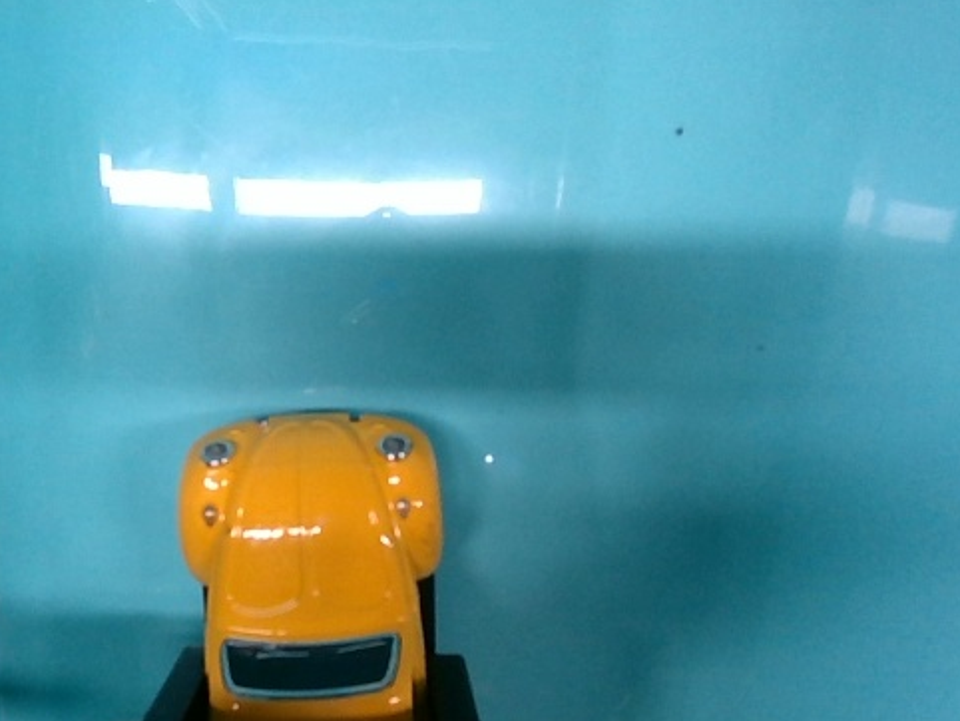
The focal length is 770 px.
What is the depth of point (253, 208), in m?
0.156
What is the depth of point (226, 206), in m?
0.156
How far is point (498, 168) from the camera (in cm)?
15.2
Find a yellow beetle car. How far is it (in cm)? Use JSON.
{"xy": [309, 510], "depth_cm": 13.5}
